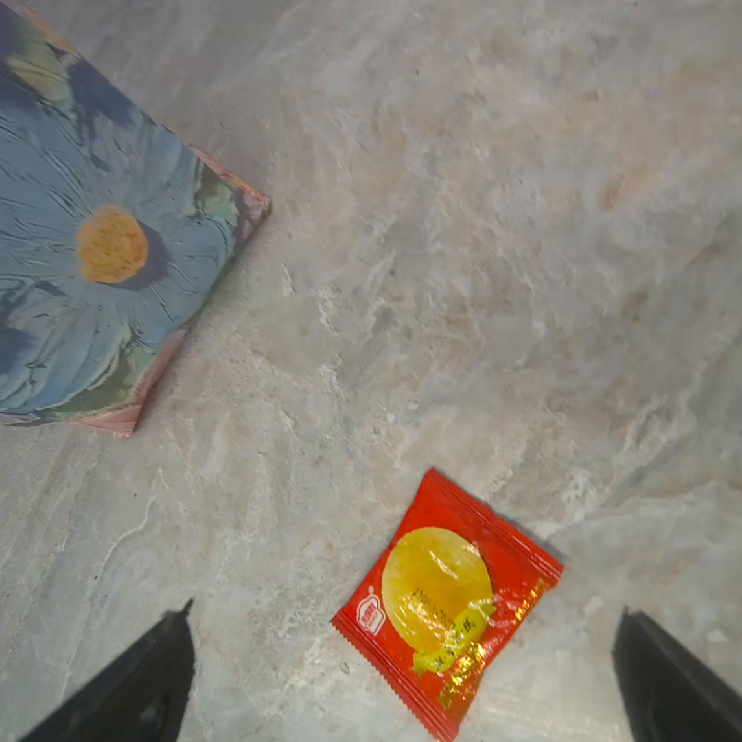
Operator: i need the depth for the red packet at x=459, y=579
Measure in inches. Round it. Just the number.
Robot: 9
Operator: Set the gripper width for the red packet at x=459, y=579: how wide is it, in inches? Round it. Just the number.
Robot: 3
